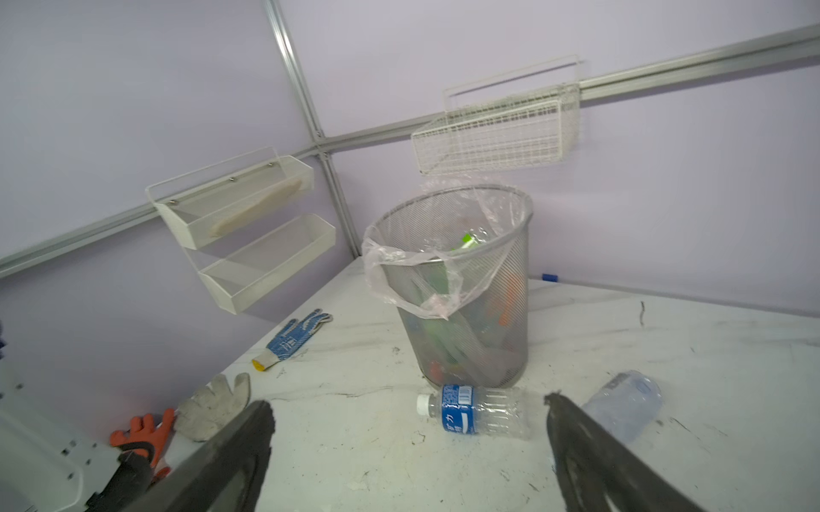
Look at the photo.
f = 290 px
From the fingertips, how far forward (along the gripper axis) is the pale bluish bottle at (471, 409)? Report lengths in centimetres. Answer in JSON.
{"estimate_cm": 21.3}

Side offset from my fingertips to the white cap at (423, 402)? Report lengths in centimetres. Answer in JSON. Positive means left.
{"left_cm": -3.2}

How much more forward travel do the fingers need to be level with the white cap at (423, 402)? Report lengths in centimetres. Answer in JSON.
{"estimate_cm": 24.6}

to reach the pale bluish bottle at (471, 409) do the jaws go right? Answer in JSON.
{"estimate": true}

